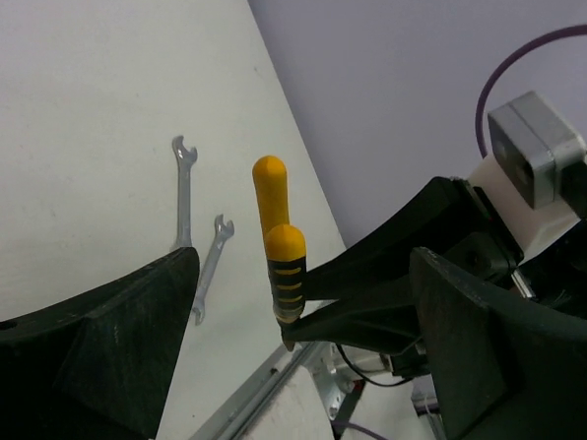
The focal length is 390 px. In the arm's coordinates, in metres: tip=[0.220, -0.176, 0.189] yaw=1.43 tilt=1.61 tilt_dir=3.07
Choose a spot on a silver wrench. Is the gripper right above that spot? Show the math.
Silver wrench: at (224, 229)
Spot straight below the gripper: (6, 361)
Gap right in the picture ≈ 0.139 m
Gap up in the picture ≈ 0.209 m
Picture right, in the arm's axes = (cos(yaw), sin(yaw)) = (cos(1.43), sin(1.43)) = (0.140, 0.990)
Picture up, in the arm's axes = (-sin(yaw), cos(yaw)) = (-0.990, 0.140)
Move = gap right · picture right + gap up · picture up = 0.139 · (0.140, 0.990) + 0.209 · (-0.990, 0.140) = (-0.187, 0.167) m
Goal = tip + move = (0.220, -0.176) + (-0.187, 0.167) = (0.033, -0.009) m
Distance to move = √((-0.187)² + 0.167²) = 0.251 m
Lined up (within 0.02 m)? 0.251 ≥ 0.02, so no
